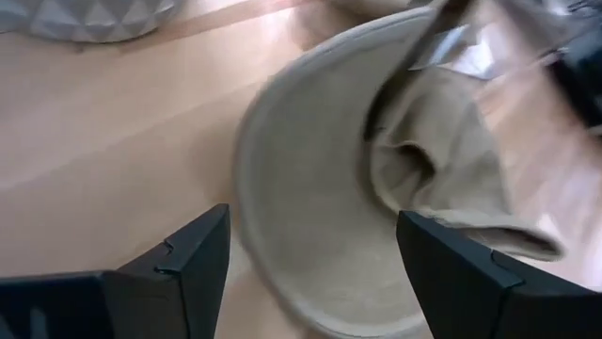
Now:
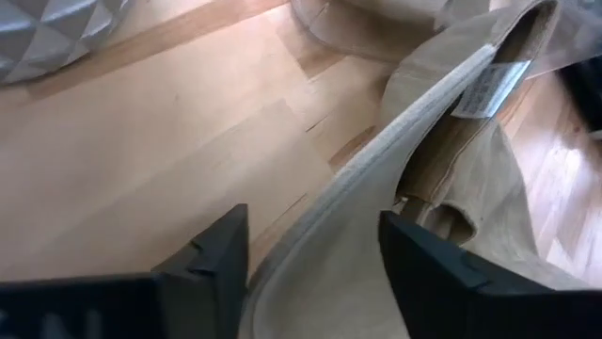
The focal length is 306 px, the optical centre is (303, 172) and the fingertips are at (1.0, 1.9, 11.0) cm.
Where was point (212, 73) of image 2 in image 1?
[238, 48]
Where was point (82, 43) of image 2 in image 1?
[153, 18]
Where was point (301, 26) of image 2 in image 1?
[305, 22]
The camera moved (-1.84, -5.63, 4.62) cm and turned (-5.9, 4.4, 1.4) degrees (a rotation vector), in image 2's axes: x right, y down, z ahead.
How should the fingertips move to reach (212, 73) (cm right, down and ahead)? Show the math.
In image 1: (238, 48)
Lens distortion: small
Corrected for the turn = (238, 48) rotated by (5.9, -4.4, -1.4) degrees = (205, 9)
Shift in y = 9 − 73 = -64 px
Pixels from centre = 9 − 172 = -163 px
Depth = (focal length × move down − pixels from centre × move ahead) / shift = (306 × (-5.63) − (-163) × 4.62) / (-64) = (-1722.78 − (-753.06)) / (-64) = -969.72 / (-64) = 15.2 cm
Right of the camera = (x − centre x) × depth / focal length = (212 − 303) × 15.2 / 306 = -4.5 cm
Down from the camera = (y − centre y) × depth / focal length = (73 − 172) × 15.2 / 306 = -4.9 cm
From the fingertips = (right, down, depth) − fingertips = (-4.5, -4.9, 15.2) − (1.0, 1.9, 11.0) = (-5.5, -6.8, 4.2) cm
Between the fingers? no
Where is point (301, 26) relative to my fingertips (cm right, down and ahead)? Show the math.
In image 1: (305, 22)
Lens distortion: small
Corrected for the turn = (305, 22) rotated by (5.9, -4.4, -1.4) degrees = (277, -20)
Shift in y = -20 − 26 = -46 px
Pixels from centre = -20 − 172 = -192 px
Depth = (focal length × move down − pixels from centre × move ahead) / shift = (306 × (-5.63) − (-192) × 4.62) / (-46) = (-1722.78 − (-887.04)) / (-46) = -835.74 / (-46) = 18.2 cm
Right of the camera = (x − centre x) × depth / focal length = (301 − 303) × 18.2 / 306 = -0.1 cm
Down from the camera = (y − centre y) × depth / focal length = (26 − 172) × 18.2 / 306 = -8.7 cm
From the fingertips = (right, down, depth) − fingertips = (-0.1, -8.7, 18.2) − (1.0, 1.9, 11.0) = (-1.1, -10.6, 7.2) cm
Between the fingers? no
